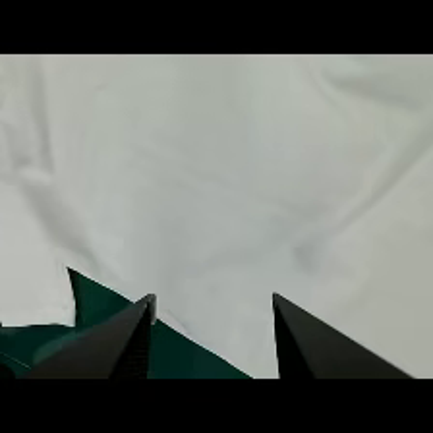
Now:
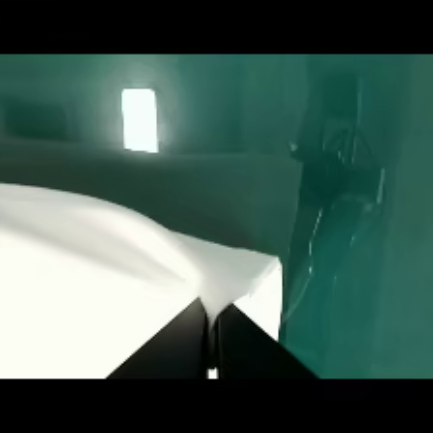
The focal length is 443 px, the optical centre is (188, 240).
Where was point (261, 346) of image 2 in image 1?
on the gripper
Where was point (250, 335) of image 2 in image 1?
on the gripper
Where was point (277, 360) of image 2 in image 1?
on the gripper
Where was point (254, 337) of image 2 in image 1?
on the gripper
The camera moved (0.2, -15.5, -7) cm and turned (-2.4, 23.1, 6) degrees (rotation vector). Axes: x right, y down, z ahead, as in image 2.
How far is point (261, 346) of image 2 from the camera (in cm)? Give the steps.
In image 1: it moves with the camera, so can't triangulate
Depth by eye ≈ 11.9 cm
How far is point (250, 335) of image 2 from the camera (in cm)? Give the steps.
In image 1: it moves with the camera, so can't triangulate
Depth by eye ≈ 12.6 cm
